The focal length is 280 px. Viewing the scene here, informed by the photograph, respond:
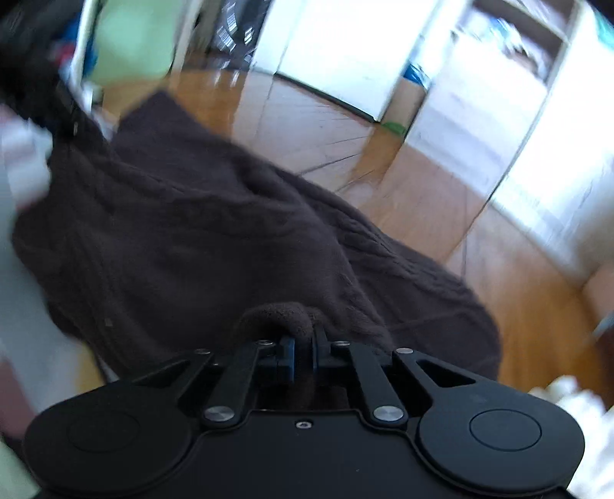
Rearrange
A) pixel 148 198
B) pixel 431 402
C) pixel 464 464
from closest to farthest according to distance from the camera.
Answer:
1. pixel 464 464
2. pixel 431 402
3. pixel 148 198

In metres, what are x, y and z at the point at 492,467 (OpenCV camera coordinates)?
(0.036, 0.037, 0.034)

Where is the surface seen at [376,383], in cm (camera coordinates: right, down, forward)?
(2.0, 3.1, 7.0)

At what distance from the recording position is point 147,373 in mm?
72

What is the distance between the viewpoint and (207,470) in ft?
0.13

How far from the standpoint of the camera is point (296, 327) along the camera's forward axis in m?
0.12

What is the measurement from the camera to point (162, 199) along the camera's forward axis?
198 mm

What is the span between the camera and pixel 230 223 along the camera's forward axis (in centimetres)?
19.8

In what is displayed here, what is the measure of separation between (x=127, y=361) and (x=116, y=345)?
13 mm

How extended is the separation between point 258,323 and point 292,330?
16 mm

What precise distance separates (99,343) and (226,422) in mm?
132

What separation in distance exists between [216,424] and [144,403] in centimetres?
2.0

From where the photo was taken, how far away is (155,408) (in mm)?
55

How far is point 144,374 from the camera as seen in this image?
71 mm

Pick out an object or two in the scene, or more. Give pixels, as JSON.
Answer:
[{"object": "dark brown sweater", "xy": [200, 246]}]

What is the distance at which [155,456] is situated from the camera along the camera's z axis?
1.57 inches

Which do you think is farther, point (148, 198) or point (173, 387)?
point (148, 198)
